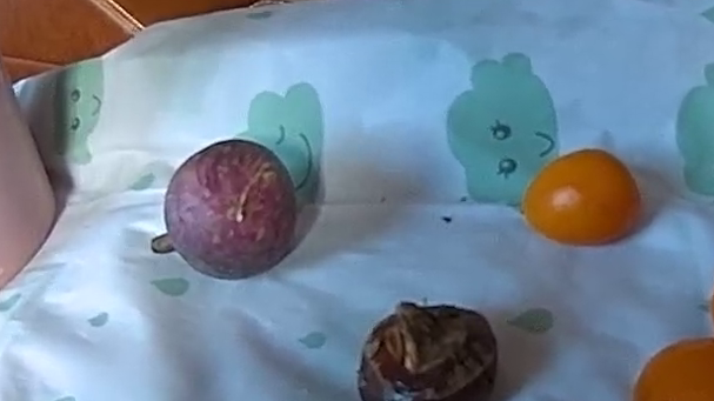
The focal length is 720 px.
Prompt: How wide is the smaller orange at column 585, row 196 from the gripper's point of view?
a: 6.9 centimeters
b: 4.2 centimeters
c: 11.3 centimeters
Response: b

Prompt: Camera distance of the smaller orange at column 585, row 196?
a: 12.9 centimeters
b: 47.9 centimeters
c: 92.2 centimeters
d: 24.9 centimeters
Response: d

